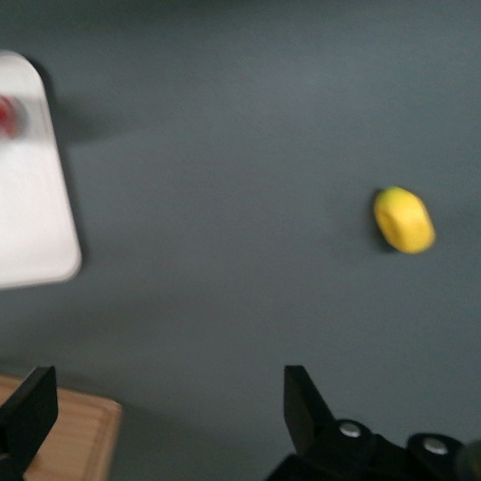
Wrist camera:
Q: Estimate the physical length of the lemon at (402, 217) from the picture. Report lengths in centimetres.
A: 8.3
